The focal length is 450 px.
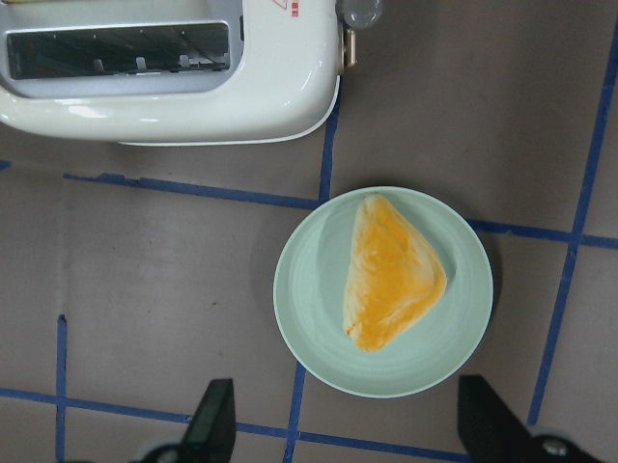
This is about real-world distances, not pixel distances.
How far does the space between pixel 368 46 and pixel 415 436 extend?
0.379m

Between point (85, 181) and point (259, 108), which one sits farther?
point (85, 181)

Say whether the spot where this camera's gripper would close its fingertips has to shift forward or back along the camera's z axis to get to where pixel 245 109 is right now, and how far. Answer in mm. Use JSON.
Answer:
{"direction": "forward", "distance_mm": 92}

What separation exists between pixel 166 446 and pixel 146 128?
35.8cm

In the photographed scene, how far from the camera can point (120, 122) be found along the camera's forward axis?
0.256 metres

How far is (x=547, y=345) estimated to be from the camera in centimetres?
42.9

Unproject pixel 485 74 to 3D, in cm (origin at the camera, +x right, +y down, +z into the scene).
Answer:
(14.9, -13.5, 39.0)

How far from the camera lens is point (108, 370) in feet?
1.493

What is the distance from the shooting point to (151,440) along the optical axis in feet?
1.528

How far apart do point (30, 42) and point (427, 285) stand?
1.081 ft

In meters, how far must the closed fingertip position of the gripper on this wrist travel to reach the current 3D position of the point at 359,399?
0.311

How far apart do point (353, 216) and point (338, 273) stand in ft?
0.185

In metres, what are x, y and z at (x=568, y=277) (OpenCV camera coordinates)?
(0.237, 0.046, 0.416)

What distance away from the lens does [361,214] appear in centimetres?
38.4

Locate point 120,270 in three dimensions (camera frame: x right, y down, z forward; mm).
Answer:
(-190, 41, 436)

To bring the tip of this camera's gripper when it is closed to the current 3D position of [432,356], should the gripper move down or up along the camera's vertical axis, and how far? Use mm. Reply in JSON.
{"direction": "down", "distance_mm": 61}

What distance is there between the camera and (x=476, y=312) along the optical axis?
40.8cm

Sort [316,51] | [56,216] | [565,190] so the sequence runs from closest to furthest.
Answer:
[316,51] → [565,190] → [56,216]

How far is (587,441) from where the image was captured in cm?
44.3

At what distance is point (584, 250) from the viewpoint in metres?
0.412

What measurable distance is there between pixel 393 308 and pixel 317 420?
0.160m

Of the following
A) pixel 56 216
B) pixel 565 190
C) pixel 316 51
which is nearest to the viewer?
pixel 316 51

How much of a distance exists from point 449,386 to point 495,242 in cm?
14.9

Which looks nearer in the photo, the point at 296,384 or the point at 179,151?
the point at 179,151

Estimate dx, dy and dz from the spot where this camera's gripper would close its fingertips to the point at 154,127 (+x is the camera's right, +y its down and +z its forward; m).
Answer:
(-0.104, -0.119, 0.099)

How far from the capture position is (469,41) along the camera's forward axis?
1.269 ft

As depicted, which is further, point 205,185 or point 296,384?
point 296,384
